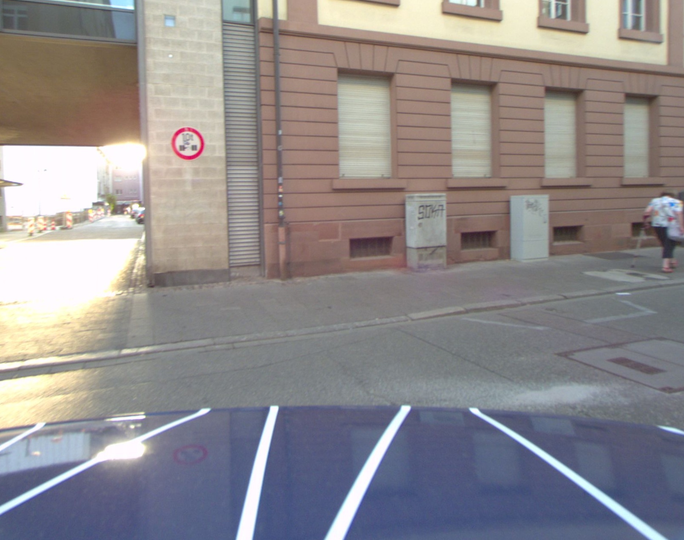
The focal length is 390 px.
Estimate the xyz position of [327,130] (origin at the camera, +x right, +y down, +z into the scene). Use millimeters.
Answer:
(-307, -2615, 7091)

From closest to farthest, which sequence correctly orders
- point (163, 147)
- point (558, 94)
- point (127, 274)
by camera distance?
point (163, 147)
point (127, 274)
point (558, 94)

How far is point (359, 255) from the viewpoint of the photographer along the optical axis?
8.02 metres

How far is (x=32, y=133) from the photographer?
448 inches

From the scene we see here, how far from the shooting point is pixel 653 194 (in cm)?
1159

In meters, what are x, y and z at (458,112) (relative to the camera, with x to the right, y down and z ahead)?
(2.48, -3.47, 8.70)

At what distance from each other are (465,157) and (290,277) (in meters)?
4.85

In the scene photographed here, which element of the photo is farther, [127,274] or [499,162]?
[499,162]

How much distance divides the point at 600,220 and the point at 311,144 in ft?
25.5

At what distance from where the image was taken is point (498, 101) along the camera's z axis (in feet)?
29.5

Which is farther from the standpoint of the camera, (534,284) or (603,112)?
(603,112)

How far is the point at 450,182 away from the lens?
8635 mm

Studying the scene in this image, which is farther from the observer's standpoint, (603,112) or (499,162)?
(603,112)

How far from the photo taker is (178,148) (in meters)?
6.00

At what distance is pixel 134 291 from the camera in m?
6.67

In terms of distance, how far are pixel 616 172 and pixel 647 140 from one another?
1.81 metres

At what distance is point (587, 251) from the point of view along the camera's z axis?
1059 cm

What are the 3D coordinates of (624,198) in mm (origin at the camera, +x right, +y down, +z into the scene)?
(6957, -1913, 11080)

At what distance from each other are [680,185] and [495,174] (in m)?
6.10

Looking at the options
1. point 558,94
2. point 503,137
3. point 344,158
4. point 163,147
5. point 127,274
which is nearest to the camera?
point 163,147

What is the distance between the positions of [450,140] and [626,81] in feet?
18.5

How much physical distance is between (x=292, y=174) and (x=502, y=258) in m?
5.23

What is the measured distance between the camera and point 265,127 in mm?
6580
